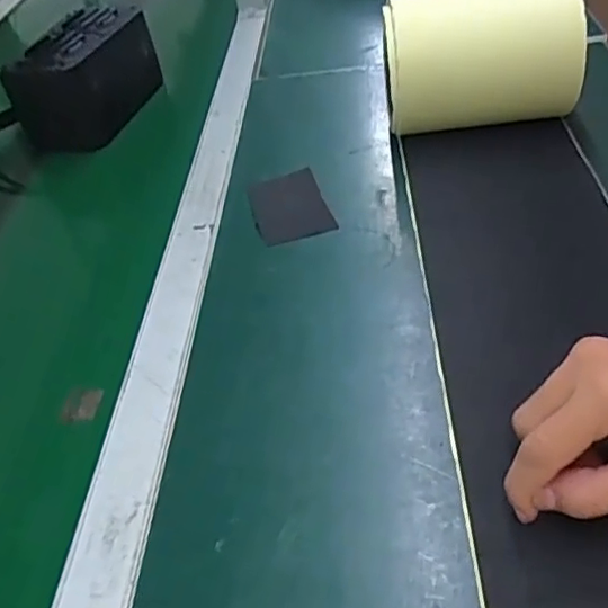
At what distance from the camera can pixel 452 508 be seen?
13.19 inches

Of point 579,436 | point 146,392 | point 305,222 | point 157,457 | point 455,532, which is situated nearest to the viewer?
point 579,436

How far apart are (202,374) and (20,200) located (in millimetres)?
431

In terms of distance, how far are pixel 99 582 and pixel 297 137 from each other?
45.0 cm

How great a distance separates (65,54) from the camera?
66.7cm

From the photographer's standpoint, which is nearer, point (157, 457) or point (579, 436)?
point (579, 436)

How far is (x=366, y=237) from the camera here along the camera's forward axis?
0.52 meters

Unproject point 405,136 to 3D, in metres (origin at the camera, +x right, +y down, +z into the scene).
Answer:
(0.096, -0.156, 0.614)

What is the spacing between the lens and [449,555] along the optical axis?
316 millimetres

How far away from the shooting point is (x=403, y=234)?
1.681 ft

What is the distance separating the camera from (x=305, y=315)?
46.5 cm

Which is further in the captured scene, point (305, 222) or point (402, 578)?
point (305, 222)

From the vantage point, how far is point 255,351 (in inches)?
17.37

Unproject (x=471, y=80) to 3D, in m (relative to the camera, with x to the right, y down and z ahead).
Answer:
(0.146, -0.195, 0.570)

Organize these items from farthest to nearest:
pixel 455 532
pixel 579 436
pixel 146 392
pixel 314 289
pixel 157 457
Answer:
pixel 314 289, pixel 146 392, pixel 157 457, pixel 455 532, pixel 579 436

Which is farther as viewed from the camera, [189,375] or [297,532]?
[189,375]

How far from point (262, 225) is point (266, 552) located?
288mm

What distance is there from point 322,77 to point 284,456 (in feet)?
1.74

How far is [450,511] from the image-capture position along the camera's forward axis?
0.33 m

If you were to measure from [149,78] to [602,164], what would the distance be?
0.50m

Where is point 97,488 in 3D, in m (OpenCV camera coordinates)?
(-0.119, 0.106, 0.378)

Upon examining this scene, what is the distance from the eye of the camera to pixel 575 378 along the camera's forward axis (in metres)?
0.30

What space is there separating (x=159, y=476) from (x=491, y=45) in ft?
1.43
